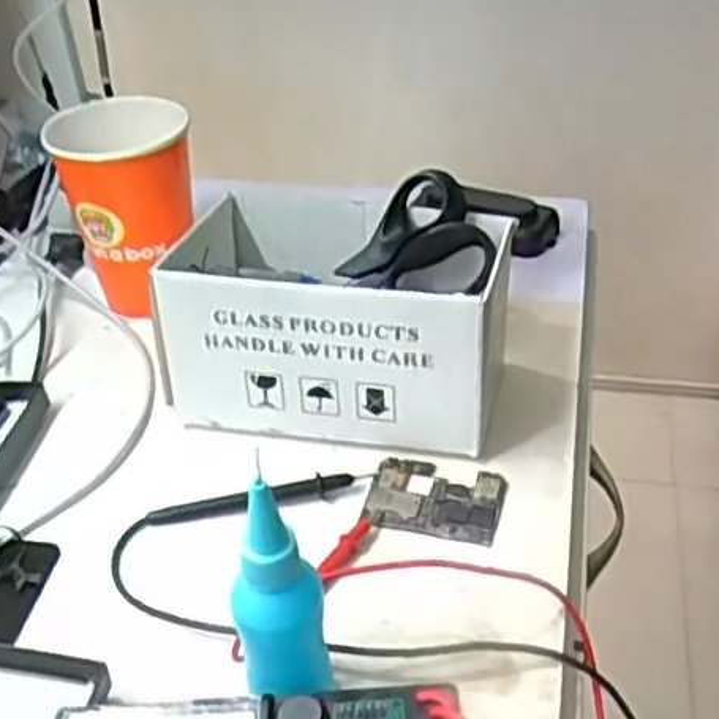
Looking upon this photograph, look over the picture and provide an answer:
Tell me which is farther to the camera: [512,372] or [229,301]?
[512,372]

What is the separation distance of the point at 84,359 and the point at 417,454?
23.1cm

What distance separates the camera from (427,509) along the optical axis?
48.2cm

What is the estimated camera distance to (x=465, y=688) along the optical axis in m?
0.403

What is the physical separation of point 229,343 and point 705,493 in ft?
3.838

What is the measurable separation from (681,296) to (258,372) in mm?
1163

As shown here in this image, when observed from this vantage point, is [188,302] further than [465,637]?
Yes

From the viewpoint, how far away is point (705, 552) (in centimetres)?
136.4

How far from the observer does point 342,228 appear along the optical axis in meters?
0.567

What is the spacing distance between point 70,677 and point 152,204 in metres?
0.289

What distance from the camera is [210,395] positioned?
1.755ft

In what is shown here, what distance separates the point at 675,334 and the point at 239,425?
1.216 metres

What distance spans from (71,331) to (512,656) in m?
0.376

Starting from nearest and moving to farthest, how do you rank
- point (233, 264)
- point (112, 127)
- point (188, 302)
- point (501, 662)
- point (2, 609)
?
point (501, 662) → point (2, 609) → point (188, 302) → point (233, 264) → point (112, 127)

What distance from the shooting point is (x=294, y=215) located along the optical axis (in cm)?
57.5

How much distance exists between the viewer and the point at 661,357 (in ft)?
5.365

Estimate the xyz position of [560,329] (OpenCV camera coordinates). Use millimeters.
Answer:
(126, -19, 603)

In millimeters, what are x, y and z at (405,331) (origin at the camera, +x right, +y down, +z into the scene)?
(23, -14, 474)

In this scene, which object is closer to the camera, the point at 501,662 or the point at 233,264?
the point at 501,662

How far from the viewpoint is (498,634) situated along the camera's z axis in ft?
1.386

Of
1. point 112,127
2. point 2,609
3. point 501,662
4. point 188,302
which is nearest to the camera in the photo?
point 501,662

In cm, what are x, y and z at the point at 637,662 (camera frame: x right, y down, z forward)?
(33.6, 36.6, 115.1)

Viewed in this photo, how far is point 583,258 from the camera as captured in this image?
0.670 m
